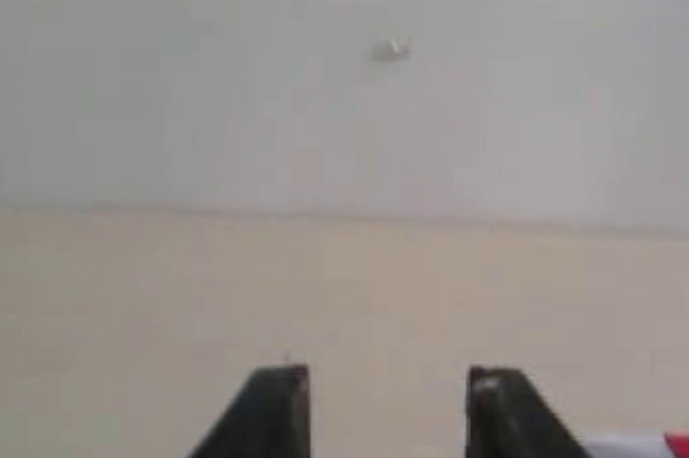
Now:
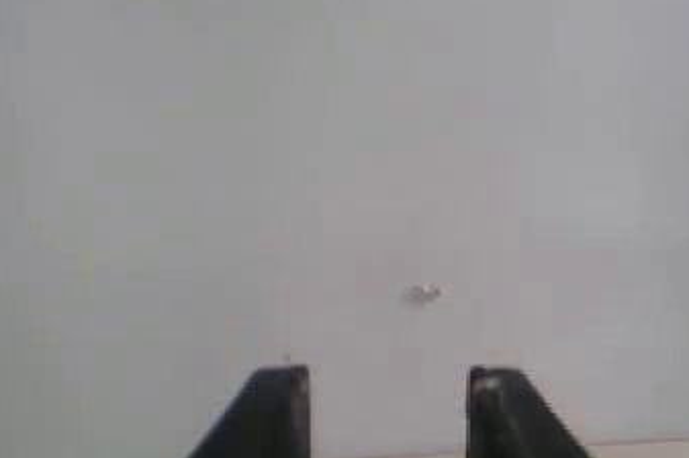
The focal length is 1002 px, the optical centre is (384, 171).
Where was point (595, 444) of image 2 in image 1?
[550, 229]
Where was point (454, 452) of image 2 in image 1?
[405, 221]
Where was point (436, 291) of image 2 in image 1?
[404, 50]
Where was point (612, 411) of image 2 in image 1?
[572, 199]
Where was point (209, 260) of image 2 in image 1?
out of view
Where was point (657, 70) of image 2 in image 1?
out of view
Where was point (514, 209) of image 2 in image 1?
out of view
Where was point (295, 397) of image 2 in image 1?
on the gripper
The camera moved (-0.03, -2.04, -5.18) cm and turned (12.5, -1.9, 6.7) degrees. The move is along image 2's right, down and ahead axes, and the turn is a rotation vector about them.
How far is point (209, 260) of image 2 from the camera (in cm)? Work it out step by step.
Match in image 1: out of view, so can't triangulate
Depth ≈ 65.1 cm
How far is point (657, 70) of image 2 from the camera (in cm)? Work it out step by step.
Match in image 1: out of view, so can't triangulate
Depth ≈ 65.4 cm
